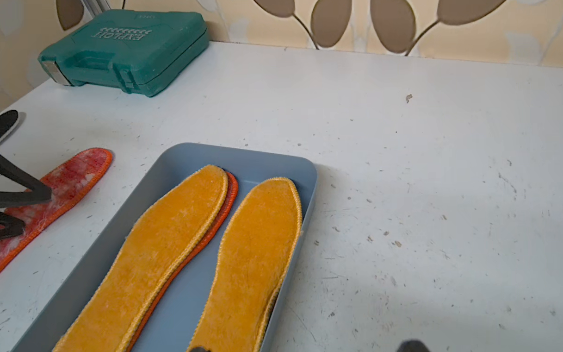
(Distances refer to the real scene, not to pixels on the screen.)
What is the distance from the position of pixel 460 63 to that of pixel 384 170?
0.838 ft

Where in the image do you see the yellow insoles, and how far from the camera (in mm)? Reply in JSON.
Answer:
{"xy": [137, 280], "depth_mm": 292}

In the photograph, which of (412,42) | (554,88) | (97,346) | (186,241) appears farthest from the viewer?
(412,42)

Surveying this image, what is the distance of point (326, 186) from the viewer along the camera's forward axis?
13.82 inches

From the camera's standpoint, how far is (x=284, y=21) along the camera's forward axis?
0.586 metres

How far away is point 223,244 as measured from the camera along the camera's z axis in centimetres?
29.8

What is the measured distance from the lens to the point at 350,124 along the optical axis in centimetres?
41.7

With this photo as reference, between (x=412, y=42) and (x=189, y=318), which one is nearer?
(x=189, y=318)

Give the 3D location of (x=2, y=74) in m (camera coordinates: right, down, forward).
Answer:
(-0.524, -0.177, 0.629)

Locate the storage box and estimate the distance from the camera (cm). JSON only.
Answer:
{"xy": [249, 156], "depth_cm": 34.8}

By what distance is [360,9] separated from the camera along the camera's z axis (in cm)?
51.1

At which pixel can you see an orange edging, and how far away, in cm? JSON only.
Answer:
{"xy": [232, 193], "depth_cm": 35.3}

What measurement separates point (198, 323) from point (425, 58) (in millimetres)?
480

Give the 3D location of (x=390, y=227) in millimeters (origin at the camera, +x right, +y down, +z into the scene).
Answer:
(110, 48, 303)

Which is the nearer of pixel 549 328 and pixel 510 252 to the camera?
pixel 549 328

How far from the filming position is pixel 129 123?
501 mm

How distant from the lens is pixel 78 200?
1.325 feet

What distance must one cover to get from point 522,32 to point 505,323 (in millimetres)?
393

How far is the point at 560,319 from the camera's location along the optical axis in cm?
22.2

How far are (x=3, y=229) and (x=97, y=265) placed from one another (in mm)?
119
